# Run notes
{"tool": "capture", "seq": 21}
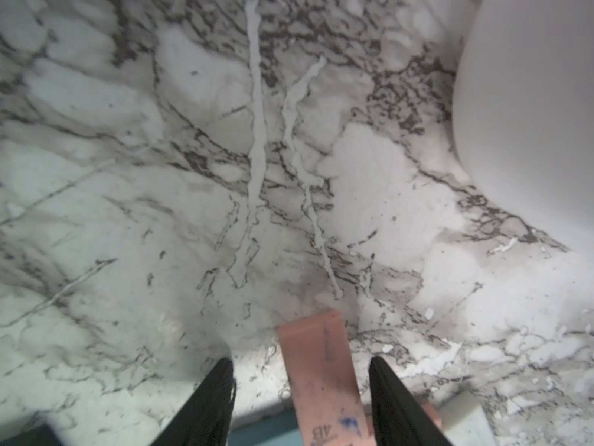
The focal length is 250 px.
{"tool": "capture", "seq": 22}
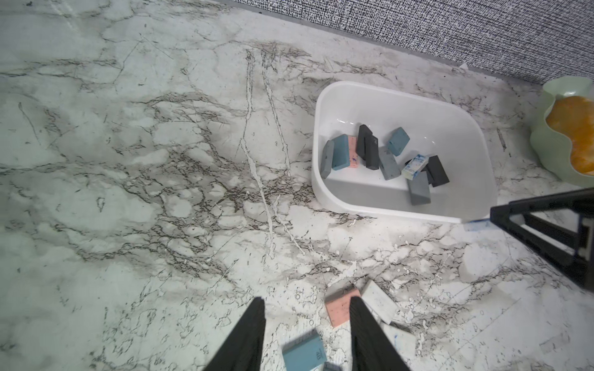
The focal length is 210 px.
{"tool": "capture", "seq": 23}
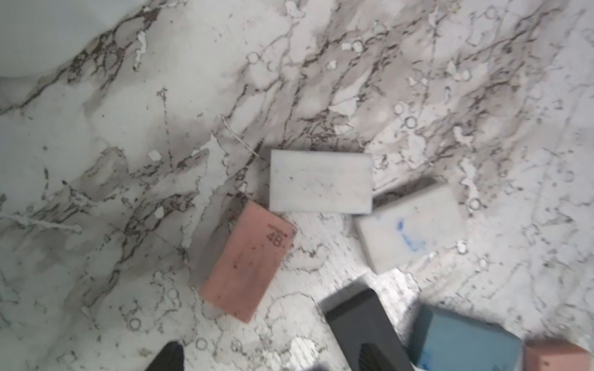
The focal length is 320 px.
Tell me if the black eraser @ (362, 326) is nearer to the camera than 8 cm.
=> no
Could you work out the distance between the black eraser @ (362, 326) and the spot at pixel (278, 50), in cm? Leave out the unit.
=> 11.5
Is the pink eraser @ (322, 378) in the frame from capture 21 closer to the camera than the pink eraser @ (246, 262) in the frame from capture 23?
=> yes
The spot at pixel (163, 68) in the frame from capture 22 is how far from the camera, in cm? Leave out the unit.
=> 28.8
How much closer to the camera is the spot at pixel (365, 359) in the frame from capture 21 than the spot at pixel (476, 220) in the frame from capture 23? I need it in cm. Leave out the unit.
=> 5.6
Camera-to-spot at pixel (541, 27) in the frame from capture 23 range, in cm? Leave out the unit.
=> 15.4
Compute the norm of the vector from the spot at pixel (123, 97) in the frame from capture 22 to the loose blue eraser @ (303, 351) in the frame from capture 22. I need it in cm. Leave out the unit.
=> 35.9
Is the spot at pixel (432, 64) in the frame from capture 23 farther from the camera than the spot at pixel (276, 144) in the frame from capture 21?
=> yes
